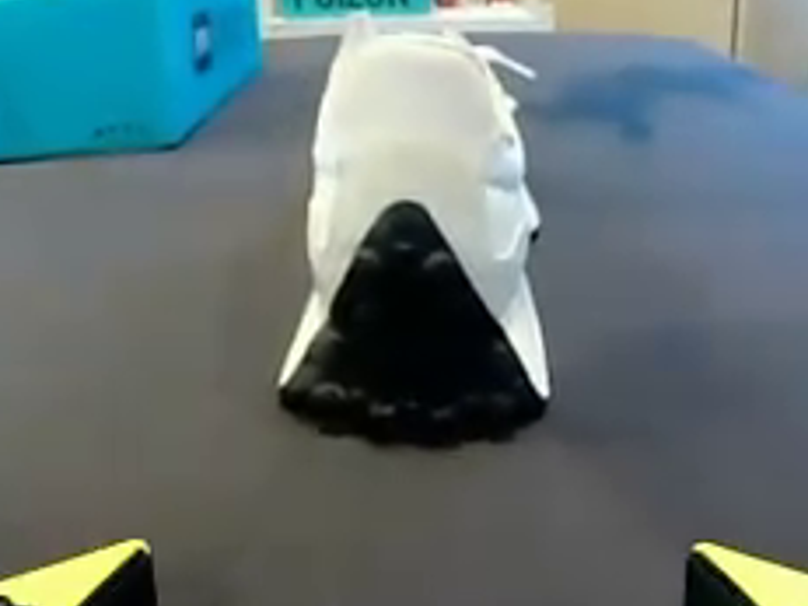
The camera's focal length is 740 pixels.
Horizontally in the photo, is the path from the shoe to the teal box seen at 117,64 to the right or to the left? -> left
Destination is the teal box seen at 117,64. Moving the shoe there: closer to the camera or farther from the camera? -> farther
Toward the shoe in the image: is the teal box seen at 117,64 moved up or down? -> down
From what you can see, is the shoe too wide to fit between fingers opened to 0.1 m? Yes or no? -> no
